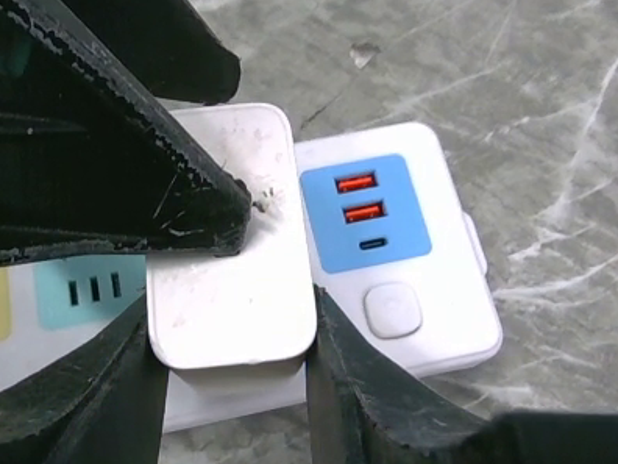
Please determine how far apart the spot at (7, 197) and the spot at (113, 424) are.
[A] 18.7 cm
[B] 4.0 cm
[C] 1.9 cm
[D] 8.7 cm
Answer:
B
Where along the depth axis is the spot at (548, 77), counting from the camera?
[A] 8.0 cm
[B] 14.1 cm
[C] 24.8 cm
Answer:
C
As seen in the photo, which lies farther from the camera: the spot at (7, 197) or the spot at (42, 442)?
[A] the spot at (7, 197)
[B] the spot at (42, 442)
Answer:
A
Is the spot at (447, 258) less than 50 cm from the camera?
[A] Yes
[B] No
Answer:
A
Tell me the distance between the spot at (36, 305) and the spot at (42, 442).
[A] 21.5 cm
[B] 12.2 cm
[C] 6.9 cm
[D] 3.9 cm
Answer:
B
